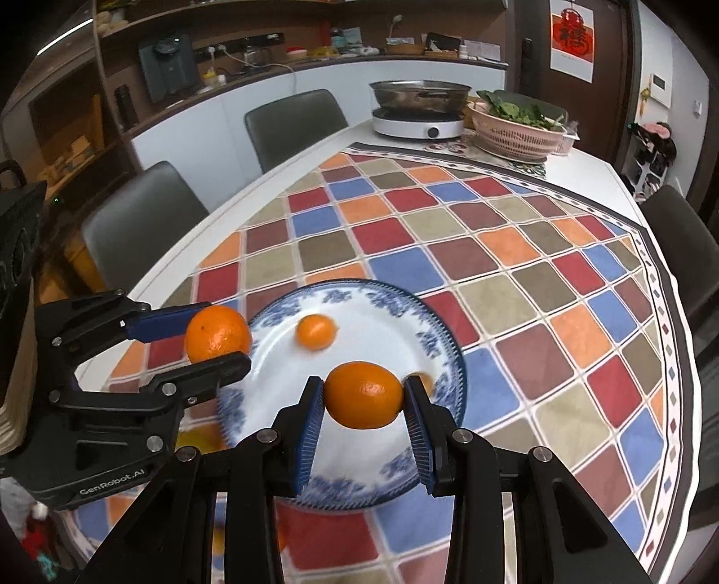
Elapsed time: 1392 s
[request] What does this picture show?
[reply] Two black robotic grippers hold orange fruits near a blue-and-white plate on a table with a colourful checked cloth, with a pan and a basket of leafy greens at the far end.
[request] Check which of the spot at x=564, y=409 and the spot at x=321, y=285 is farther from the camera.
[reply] Farther: the spot at x=321, y=285
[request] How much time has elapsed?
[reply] 1392 seconds have elapsed.
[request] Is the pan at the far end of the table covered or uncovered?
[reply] It looks covered with a lid.
